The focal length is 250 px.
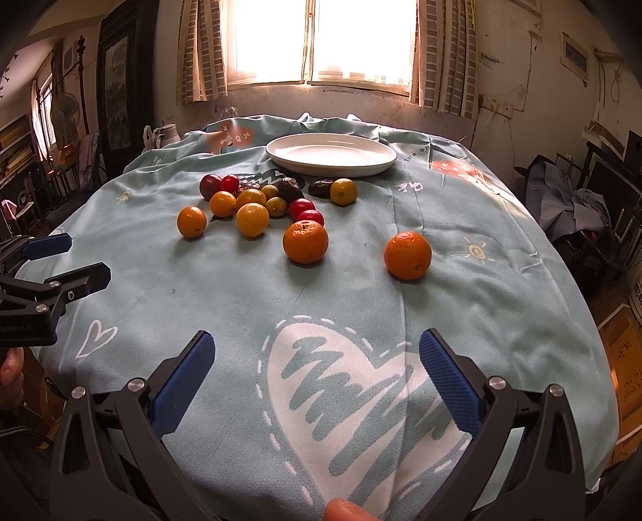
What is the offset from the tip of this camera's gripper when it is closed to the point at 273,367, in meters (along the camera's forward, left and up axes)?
(0.020, 0.030, -0.033)

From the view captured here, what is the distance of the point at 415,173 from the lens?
398mm

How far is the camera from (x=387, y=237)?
26.6 cm

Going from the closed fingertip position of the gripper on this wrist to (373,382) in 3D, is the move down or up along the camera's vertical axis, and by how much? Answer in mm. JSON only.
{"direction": "down", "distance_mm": 39}

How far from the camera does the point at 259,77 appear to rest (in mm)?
1045

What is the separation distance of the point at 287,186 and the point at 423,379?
257 mm

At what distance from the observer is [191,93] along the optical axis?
935 millimetres

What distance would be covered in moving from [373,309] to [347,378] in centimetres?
6.6

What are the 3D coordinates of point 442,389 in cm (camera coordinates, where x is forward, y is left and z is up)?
(8.4, -5.3, -5.4)

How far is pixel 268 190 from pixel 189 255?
0.448 feet

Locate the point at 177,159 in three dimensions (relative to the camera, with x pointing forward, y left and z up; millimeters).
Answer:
(445, 309, 225)

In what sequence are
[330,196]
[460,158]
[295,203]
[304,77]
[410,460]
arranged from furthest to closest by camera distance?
1. [304,77]
2. [460,158]
3. [330,196]
4. [295,203]
5. [410,460]

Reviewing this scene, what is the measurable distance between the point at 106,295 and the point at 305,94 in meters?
1.290

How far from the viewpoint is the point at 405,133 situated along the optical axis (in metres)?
0.535

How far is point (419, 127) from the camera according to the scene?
1060 millimetres

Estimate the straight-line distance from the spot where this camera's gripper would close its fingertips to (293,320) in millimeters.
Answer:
59

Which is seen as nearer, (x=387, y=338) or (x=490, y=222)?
(x=387, y=338)

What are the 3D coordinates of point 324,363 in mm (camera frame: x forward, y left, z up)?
(151, -4, -67)

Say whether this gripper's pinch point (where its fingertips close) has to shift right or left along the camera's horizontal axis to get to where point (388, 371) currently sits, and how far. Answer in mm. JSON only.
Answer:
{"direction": "right", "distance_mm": 45}

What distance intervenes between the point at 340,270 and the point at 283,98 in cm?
126.8

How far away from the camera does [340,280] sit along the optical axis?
0.725 feet

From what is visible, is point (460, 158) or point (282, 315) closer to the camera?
point (282, 315)

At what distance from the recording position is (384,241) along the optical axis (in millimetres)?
258

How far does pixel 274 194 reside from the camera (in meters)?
0.318

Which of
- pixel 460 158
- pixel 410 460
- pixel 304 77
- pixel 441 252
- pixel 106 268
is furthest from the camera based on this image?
pixel 304 77

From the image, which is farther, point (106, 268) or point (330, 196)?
point (330, 196)

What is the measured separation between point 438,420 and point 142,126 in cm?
193.0
